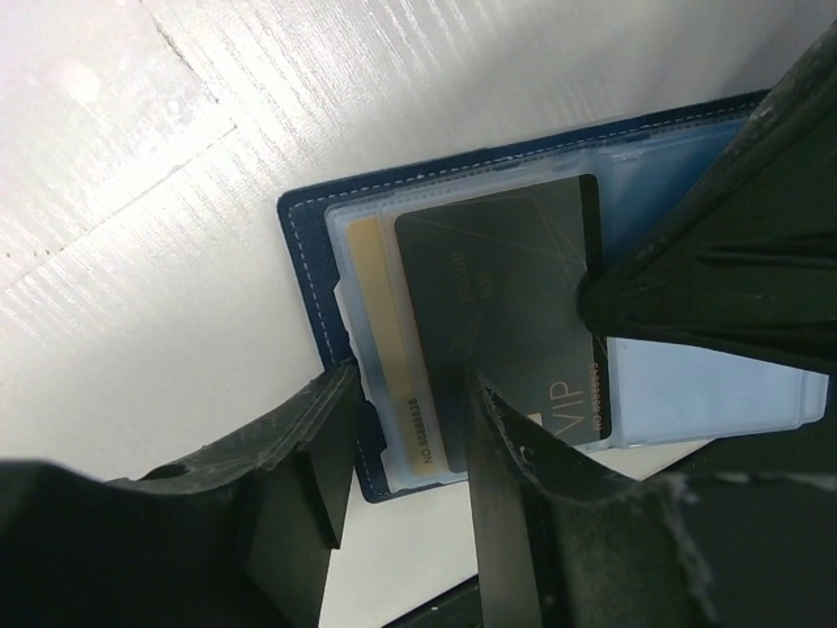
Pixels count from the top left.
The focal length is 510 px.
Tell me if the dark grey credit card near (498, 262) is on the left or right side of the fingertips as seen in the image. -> right
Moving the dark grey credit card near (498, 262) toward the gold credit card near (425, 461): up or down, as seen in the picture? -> down
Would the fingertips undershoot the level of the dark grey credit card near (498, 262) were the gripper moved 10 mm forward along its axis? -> yep
